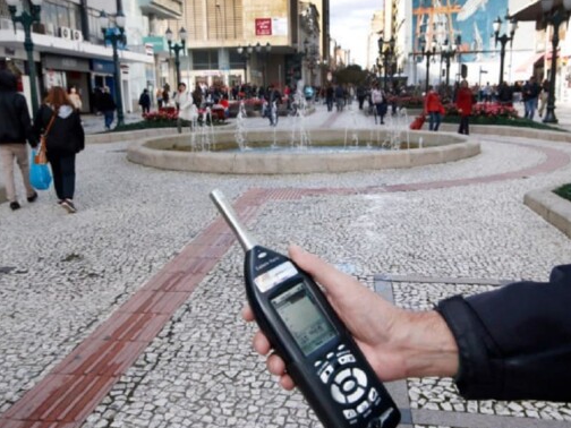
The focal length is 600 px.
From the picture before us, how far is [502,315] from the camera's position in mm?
1159

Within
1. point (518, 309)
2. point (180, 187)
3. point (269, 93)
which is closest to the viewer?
point (518, 309)

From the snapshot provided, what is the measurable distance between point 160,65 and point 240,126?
34.1m

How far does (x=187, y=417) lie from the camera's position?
3.02 meters

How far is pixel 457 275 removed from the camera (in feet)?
16.9

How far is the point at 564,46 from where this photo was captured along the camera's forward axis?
1827 inches

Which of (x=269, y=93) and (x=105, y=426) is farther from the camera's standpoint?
(x=269, y=93)

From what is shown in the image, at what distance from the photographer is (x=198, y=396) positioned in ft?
10.6

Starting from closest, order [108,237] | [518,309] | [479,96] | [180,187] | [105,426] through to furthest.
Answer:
[518,309]
[105,426]
[108,237]
[180,187]
[479,96]

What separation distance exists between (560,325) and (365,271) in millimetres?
4201

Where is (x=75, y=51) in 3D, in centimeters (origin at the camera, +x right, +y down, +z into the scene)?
(-1198, -927, 3464)

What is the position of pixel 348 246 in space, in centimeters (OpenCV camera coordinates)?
(64, 33, 618)

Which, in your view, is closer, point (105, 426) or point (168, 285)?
point (105, 426)

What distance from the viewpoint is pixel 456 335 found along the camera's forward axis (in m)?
1.19

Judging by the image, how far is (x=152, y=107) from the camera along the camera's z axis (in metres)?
49.7

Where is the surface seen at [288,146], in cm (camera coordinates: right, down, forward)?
(8, -196, 1757)

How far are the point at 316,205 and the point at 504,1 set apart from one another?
3177 inches

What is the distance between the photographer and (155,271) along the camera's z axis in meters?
5.49

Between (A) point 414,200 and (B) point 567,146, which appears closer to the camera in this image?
(A) point 414,200

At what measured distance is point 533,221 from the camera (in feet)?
23.5

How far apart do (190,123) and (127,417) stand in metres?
20.4

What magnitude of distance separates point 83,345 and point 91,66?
129 ft

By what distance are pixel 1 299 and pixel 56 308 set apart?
1.87ft
